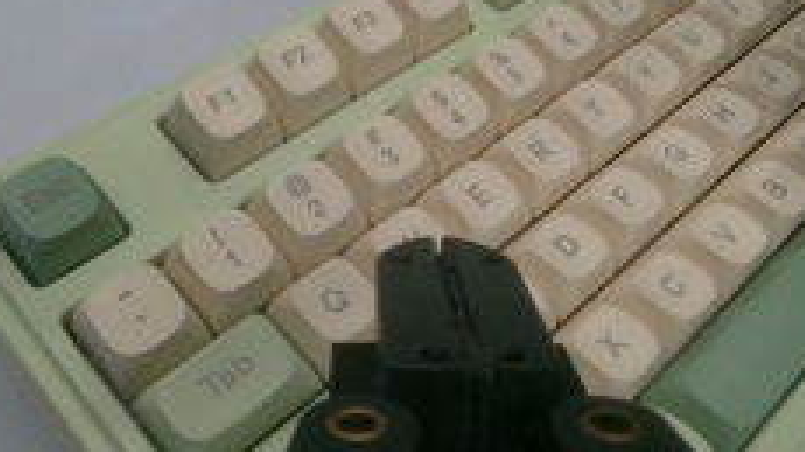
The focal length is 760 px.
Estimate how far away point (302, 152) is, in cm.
15.6
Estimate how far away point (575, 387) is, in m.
0.078
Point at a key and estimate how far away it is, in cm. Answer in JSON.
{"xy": [138, 327], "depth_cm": 12.6}
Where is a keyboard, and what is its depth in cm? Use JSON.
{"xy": [565, 96], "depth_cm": 16.8}
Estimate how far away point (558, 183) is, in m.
0.157
